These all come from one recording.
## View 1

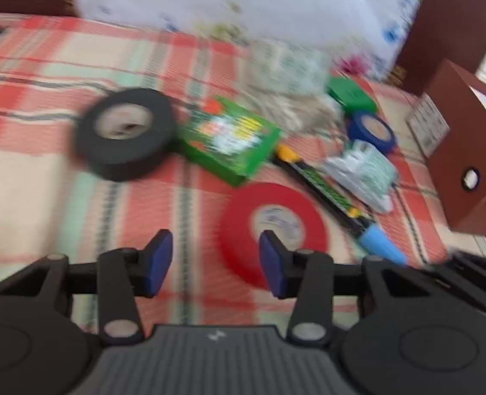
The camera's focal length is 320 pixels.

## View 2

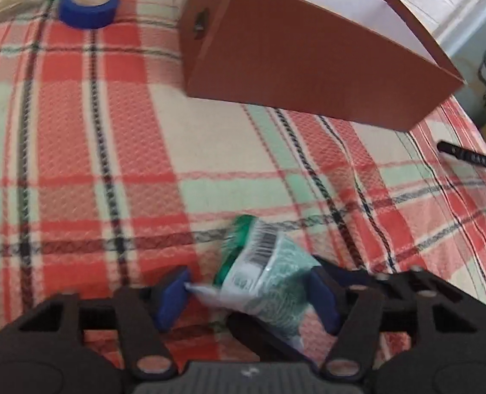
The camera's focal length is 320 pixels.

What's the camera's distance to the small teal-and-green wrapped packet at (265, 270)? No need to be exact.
about 140mm
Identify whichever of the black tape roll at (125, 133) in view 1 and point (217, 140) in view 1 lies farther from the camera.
point (217, 140) in view 1
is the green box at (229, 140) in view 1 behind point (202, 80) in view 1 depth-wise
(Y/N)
N
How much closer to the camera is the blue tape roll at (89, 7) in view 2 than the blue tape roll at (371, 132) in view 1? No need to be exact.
89mm
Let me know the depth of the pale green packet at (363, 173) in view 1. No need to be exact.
about 240mm
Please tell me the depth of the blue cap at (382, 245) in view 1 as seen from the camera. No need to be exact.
about 214mm
